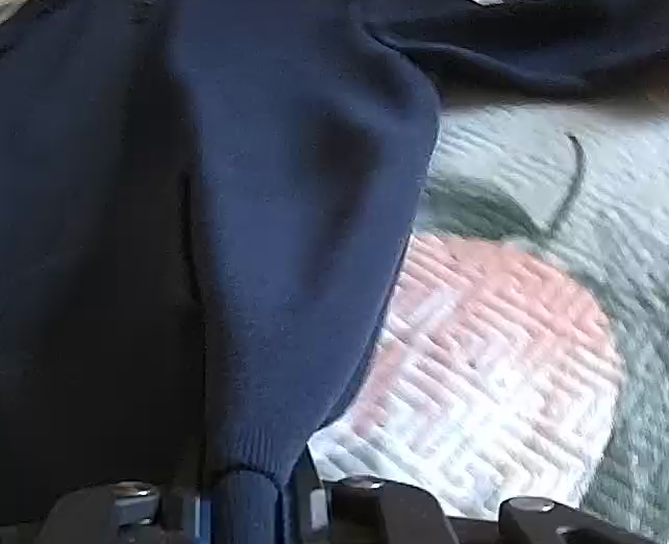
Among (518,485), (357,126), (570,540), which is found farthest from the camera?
(357,126)

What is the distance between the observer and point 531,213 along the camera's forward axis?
1.248ft

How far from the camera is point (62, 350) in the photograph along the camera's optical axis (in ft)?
1.00

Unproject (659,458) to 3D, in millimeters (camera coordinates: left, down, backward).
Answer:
(-127, 71, -277)

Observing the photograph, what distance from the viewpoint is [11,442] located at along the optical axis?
0.27 m

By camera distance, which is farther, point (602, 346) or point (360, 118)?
point (360, 118)

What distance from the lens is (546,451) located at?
287 millimetres

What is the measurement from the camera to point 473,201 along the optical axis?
1.287 feet

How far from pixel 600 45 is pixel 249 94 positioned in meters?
0.23

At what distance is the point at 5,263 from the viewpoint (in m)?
0.38

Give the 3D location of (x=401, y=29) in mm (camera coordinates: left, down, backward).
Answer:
(-47, -161, -499)

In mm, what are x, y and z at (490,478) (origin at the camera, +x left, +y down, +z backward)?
(-60, 77, -281)

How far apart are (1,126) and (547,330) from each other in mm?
380

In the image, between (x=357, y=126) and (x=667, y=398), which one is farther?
(x=357, y=126)

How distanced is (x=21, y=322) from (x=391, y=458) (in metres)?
0.17

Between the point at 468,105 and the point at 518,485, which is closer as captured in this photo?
the point at 518,485

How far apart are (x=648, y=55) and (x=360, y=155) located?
0.20 meters

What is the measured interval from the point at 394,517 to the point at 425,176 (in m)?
0.33

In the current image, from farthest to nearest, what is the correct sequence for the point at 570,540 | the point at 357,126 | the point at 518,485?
the point at 357,126 > the point at 518,485 > the point at 570,540

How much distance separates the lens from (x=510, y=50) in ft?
1.56

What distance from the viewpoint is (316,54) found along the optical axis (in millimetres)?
494

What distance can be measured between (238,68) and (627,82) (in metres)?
0.25

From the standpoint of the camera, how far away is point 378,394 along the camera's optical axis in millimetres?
314
